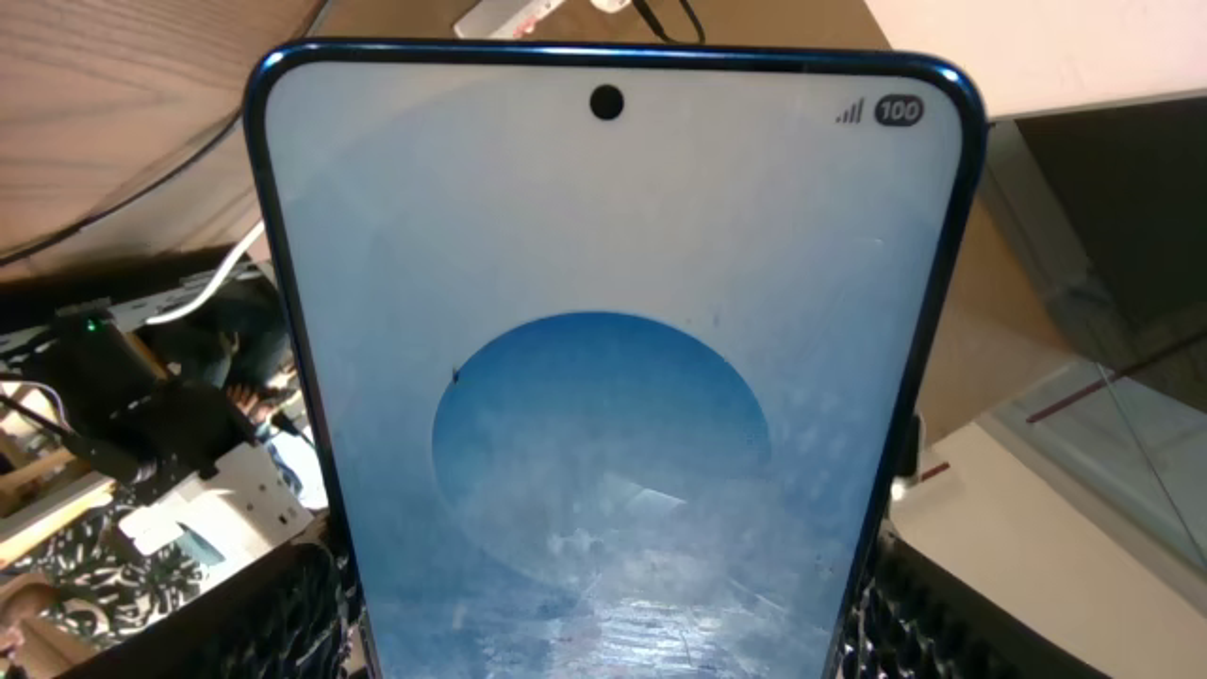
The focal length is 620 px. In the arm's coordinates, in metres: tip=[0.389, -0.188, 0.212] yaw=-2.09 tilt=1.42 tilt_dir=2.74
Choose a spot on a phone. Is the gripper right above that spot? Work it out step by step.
Phone: at (613, 242)
Spot straight below the gripper: (602, 557)
Error right in the picture: about 0.031 m
Error up in the picture: about 0.014 m
Picture right, in the arm's axes = (cos(yaw), sin(yaw)) = (cos(-2.09), sin(-2.09)) = (-0.496, -0.868)
Picture up, in the arm's axes = (-sin(yaw), cos(yaw)) = (0.868, -0.496)
Move = error right * picture right + error up * picture up = 0.031 * (-0.496, -0.868) + 0.014 * (0.868, -0.496) = (-0.003, -0.034) m
Target = tip + move = (0.389, -0.188) + (-0.003, -0.034) = (0.386, -0.222) m
Distance to move = sqrt((-0.003)^2 + (-0.034)^2) = 0.034 m
Lined up (within 0.02 m)? 0.034 >= 0.02, so no
